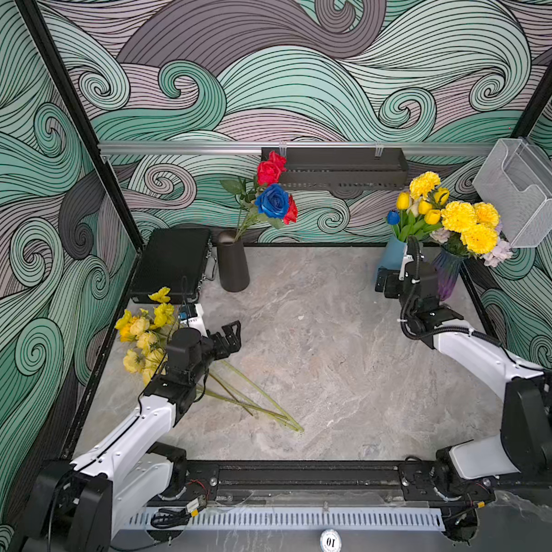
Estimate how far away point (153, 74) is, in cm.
83.2
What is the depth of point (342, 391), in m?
0.890
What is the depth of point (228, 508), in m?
0.720
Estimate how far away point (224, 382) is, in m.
0.901
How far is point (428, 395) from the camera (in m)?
0.885
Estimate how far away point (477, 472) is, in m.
0.583
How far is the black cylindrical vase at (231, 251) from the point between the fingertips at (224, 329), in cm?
24.2
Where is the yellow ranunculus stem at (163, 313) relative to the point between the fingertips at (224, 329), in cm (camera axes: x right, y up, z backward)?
-19.7, 2.9, -10.4
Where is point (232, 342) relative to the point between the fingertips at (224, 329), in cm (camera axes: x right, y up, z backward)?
3.3, -1.6, 9.2
